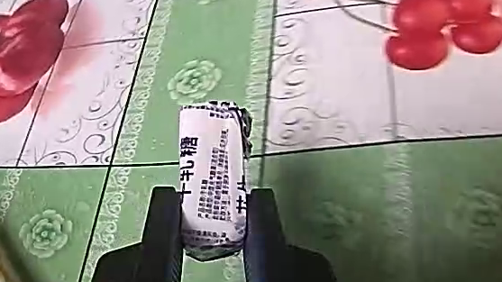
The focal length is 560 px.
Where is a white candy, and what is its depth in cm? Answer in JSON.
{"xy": [214, 177], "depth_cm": 11.3}
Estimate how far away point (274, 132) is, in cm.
19.6
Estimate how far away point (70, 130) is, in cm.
22.9
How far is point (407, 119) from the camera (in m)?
0.182
